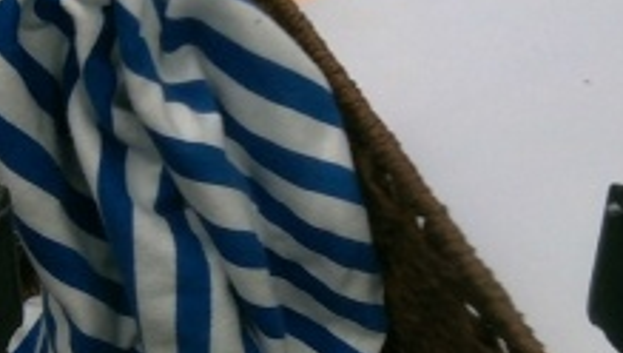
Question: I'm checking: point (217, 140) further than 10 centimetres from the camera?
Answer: Yes

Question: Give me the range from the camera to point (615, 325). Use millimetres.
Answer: 96 millimetres

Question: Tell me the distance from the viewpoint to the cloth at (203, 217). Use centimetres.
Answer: 15 centimetres

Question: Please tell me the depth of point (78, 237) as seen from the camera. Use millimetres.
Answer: 152 millimetres

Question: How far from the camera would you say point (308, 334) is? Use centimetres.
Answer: 20 centimetres

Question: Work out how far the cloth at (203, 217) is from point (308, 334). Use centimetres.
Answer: 7 centimetres

